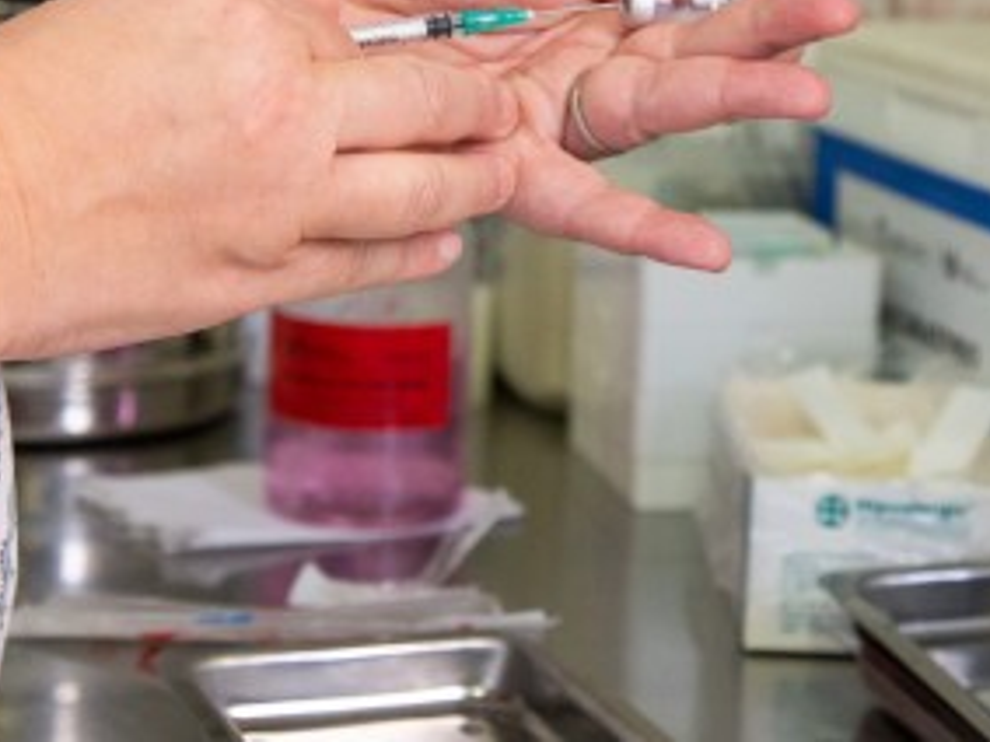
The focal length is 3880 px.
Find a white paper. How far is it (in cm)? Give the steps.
Pixel: (246, 512)
Edge pixels: (78, 498), (519, 516)
Apparent size = √((519 − 78)² + (516 − 498)²) = 441 px
True size ≈ 17.6 cm
Distance = focal length × true size / apparent size = 3880 × 17.6 / 441 = 154.8 cm
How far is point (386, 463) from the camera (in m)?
1.54
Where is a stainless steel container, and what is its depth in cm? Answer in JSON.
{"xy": [131, 369], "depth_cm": 164.8}
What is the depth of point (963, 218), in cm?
154.7
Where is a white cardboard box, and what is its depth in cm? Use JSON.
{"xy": [841, 512], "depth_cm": 139.4}
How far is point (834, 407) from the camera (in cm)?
145.6
